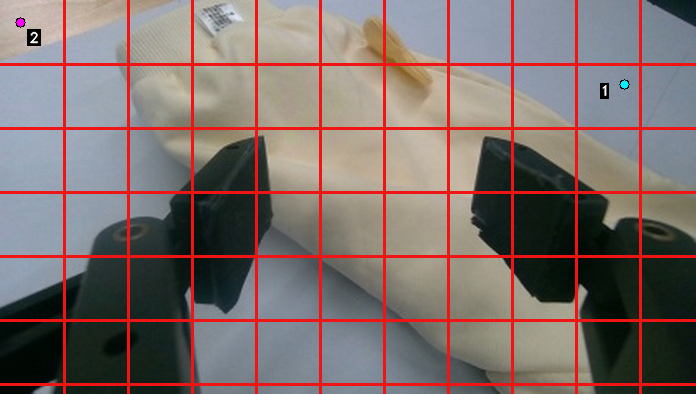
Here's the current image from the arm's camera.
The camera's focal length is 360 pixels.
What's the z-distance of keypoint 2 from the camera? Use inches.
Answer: Around 9.2 in.
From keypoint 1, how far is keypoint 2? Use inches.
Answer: Around 17.7 in.
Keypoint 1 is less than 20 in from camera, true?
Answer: Yes.
